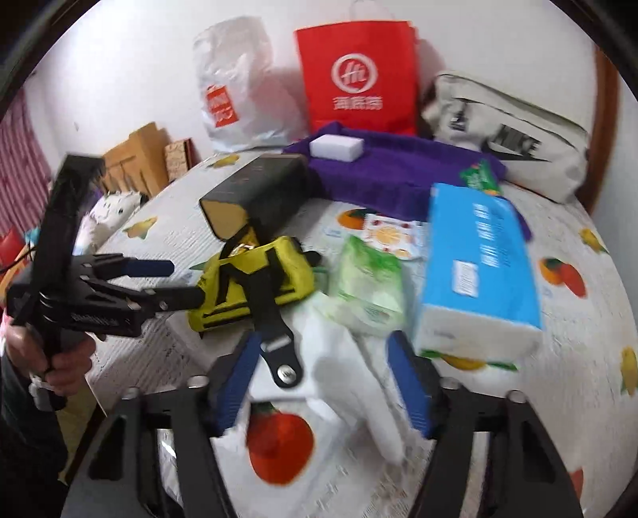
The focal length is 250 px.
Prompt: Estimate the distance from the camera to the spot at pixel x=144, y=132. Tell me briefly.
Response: Depth: 65.5 cm.

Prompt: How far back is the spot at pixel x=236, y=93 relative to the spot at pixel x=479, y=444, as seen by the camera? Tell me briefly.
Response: Just about 26.6 cm.

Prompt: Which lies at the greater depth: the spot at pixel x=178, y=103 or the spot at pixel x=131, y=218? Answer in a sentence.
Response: The more distant is the spot at pixel x=178, y=103.

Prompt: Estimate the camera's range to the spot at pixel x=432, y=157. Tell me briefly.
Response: Close to 37.6 cm.

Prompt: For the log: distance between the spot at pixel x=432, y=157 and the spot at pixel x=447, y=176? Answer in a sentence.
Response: I get 6.7 cm.

